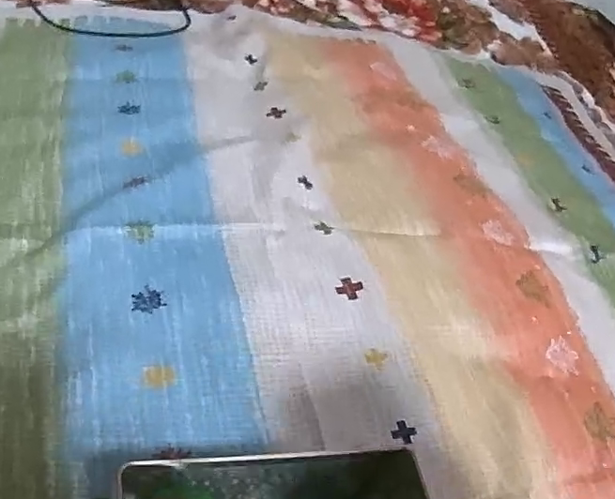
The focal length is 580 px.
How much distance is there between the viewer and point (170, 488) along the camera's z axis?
23.7 cm

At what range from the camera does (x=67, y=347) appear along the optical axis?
321 millimetres

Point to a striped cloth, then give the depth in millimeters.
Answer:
[136,242], 397 millimeters

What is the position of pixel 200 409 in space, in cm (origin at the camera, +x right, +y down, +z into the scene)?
(-6.1, 9.1, 31.9)

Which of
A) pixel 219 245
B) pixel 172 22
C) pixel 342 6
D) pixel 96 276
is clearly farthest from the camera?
pixel 342 6

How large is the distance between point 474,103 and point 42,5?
0.577 meters

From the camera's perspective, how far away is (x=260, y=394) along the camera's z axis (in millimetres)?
336

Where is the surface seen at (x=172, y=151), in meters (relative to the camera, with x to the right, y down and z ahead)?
(-0.114, -0.087, 0.487)

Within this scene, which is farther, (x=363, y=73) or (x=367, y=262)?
(x=363, y=73)

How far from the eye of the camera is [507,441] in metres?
0.364

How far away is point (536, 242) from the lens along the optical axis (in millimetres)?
556

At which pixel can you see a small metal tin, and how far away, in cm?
(404, 495), 26.1 cm

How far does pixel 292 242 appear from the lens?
0.437 m

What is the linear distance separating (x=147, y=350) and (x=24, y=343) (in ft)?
0.251

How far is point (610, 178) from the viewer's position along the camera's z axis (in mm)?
773

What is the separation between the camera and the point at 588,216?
0.649 m

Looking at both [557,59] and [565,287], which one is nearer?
[565,287]

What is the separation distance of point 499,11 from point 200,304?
0.903m

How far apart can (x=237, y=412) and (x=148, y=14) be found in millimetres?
562
